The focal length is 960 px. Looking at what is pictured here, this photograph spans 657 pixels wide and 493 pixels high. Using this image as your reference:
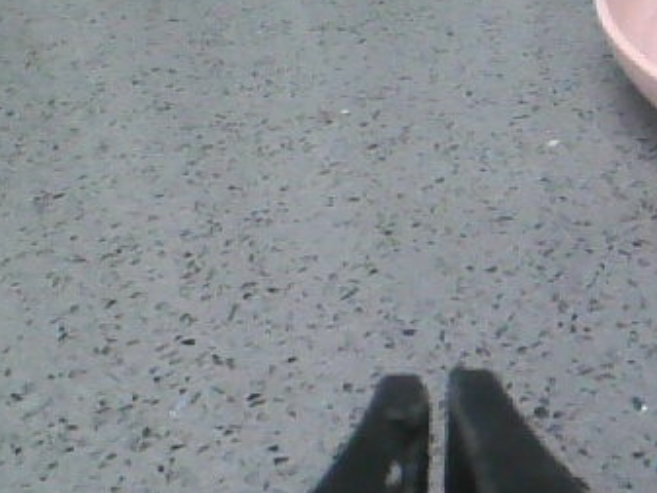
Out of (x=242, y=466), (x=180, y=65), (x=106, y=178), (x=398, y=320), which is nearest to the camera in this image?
(x=242, y=466)

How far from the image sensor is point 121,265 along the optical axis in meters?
0.229

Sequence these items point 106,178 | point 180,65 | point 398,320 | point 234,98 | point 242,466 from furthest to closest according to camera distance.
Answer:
1. point 180,65
2. point 234,98
3. point 106,178
4. point 398,320
5. point 242,466

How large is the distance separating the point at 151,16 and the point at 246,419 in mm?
212

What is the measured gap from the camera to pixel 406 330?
0.647 feet

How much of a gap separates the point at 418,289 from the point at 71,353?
0.073m

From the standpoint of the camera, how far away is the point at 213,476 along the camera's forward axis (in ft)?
0.570

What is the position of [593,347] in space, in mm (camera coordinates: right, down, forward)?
(52, 20, 185)

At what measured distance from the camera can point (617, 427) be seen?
0.553 ft

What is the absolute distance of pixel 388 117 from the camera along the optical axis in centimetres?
27.0

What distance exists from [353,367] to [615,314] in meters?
0.054

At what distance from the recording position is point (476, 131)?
0.258m

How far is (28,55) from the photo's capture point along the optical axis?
0.336 m

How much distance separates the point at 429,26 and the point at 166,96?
9.0 centimetres

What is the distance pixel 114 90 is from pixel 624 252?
17.1 centimetres

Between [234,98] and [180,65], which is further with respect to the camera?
[180,65]

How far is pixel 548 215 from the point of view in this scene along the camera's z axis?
223 mm

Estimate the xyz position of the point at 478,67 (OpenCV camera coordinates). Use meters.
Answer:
(0.046, -0.055, 0.289)

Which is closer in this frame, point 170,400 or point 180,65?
point 170,400

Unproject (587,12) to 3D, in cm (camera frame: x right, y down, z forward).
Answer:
(8.6, -7.8, 31.3)

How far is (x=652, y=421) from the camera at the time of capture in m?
0.168

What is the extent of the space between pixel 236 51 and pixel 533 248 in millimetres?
146

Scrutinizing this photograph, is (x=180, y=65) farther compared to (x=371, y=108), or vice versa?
(x=180, y=65)
